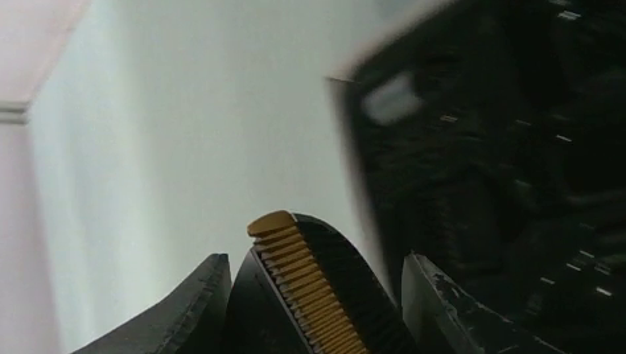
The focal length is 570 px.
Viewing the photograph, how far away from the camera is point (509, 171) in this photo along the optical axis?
250 millimetres

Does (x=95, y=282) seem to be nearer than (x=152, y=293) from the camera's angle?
No

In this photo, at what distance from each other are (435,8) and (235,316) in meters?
0.20

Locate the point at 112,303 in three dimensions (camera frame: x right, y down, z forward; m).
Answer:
(-0.247, 0.156, 0.698)

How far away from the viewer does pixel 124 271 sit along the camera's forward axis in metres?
0.67

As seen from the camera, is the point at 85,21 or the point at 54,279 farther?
the point at 54,279

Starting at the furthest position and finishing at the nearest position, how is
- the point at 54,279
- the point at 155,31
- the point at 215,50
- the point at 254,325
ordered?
the point at 54,279, the point at 155,31, the point at 215,50, the point at 254,325

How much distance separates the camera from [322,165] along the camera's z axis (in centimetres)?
41.0

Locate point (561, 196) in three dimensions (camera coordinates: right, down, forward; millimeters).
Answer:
(104, 8, 234)

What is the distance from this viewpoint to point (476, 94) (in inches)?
10.11

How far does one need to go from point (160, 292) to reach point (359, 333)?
530mm

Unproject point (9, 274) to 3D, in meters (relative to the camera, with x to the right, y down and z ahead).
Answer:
(-0.483, 0.155, 0.904)

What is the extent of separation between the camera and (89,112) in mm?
747

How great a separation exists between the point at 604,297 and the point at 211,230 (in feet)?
1.21

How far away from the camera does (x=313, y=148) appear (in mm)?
418

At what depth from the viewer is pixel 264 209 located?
0.46 meters

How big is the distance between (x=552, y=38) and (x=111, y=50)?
577mm

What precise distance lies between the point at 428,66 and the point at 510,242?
9.2 cm

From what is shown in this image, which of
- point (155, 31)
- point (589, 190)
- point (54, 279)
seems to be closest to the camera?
point (589, 190)

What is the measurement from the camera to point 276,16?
0.45 meters

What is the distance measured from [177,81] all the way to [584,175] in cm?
43.0

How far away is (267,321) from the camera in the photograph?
11.3 cm

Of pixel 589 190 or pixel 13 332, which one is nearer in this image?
pixel 589 190
